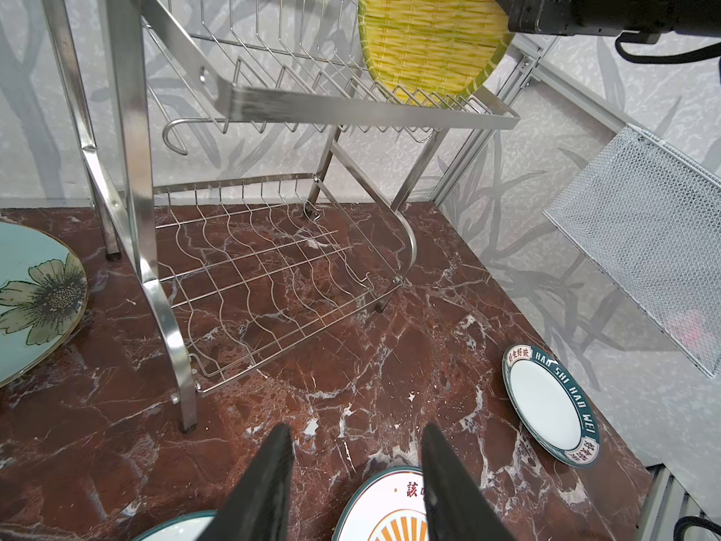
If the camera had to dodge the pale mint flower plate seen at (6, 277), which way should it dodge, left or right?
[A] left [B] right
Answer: B
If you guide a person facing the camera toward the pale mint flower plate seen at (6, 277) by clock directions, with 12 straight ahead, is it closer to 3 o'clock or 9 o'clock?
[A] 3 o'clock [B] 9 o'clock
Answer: A
